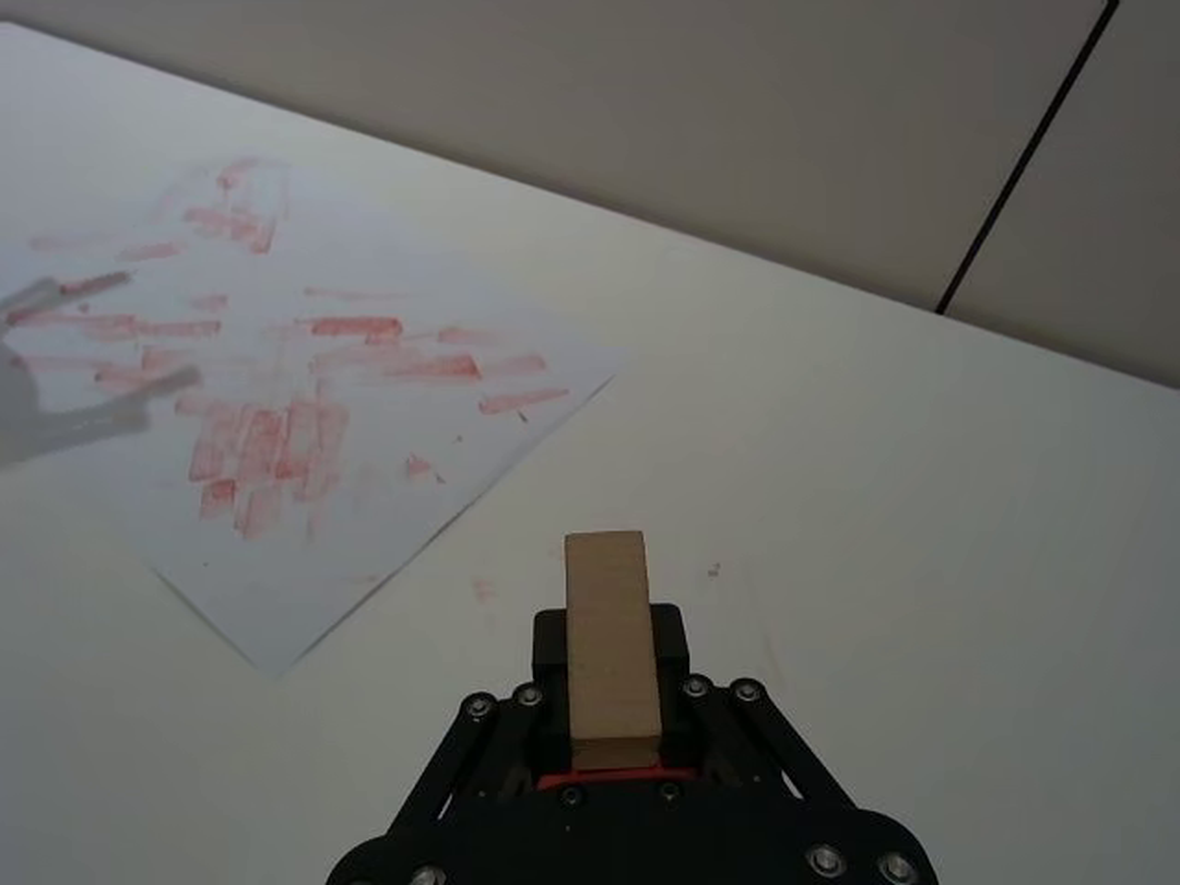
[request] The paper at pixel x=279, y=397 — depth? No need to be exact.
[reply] The camera is 33 cm from the paper at pixel x=279, y=397.
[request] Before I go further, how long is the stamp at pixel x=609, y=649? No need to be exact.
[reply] It's 5 cm long.
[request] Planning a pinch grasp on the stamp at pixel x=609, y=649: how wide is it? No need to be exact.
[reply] It's about 2 cm across.
